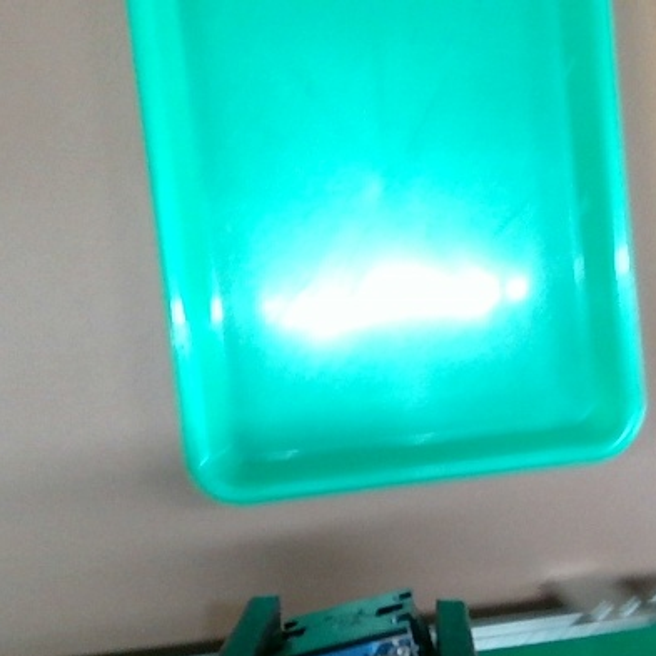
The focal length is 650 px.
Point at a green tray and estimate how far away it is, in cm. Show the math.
Location: (389, 176)
Endpoints: (162, 253), (626, 214)
Size in pixels = sqrt((626 - 162)^2 + (253 - 214)^2) = 466 px
True size: about 25.2 cm
Distance = focal length * true size / size in pixels = 650 * 25.2 / 466 = 35.2 cm
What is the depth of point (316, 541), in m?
0.377
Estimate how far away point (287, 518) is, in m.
0.374
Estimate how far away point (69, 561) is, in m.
0.367
